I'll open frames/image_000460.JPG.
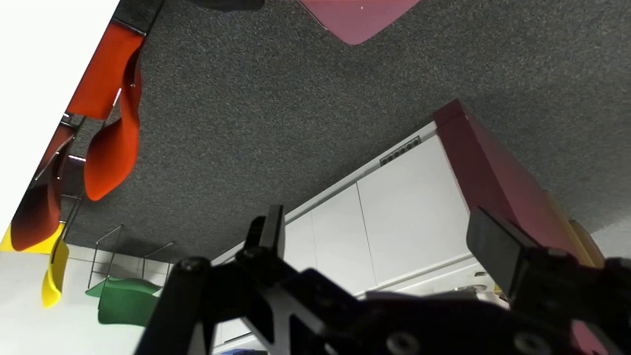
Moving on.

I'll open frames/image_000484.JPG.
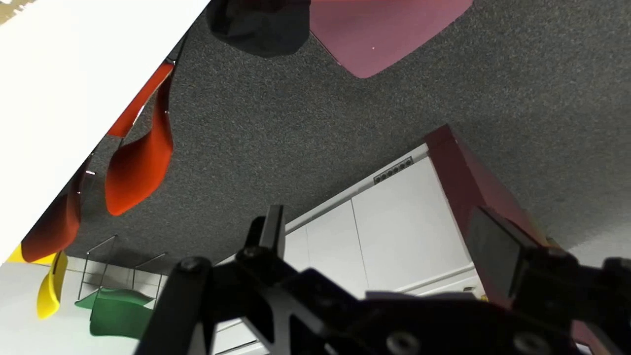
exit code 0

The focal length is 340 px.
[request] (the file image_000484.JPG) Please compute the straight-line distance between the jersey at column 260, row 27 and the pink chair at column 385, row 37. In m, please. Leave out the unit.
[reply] 0.54
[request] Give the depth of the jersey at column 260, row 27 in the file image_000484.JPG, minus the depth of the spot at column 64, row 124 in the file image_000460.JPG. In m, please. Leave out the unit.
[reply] -0.61
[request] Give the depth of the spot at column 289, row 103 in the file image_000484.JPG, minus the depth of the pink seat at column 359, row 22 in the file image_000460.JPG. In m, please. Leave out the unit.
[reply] 0.82
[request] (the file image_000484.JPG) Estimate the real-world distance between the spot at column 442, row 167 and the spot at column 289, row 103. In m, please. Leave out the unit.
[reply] 0.96
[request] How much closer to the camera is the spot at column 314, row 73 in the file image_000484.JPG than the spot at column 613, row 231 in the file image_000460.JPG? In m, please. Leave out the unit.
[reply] 2.25
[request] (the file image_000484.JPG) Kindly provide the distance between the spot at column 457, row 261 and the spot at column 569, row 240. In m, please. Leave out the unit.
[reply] 3.09
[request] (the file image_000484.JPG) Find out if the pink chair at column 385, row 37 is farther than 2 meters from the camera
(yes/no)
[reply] no
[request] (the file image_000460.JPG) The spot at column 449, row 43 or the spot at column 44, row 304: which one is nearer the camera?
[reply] spot at column 449, row 43
